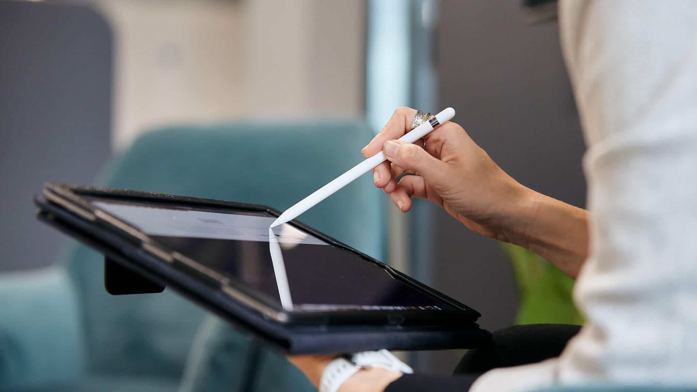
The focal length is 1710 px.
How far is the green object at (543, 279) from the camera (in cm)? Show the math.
Edge pixels: (520, 247), (520, 324)
Real size ≈ 7.5 cm
Apparent size = 324 − 247 = 77 px
Distance = focal length × real size / apparent size = 1710 × 7.5 / 77 = 166.6 cm
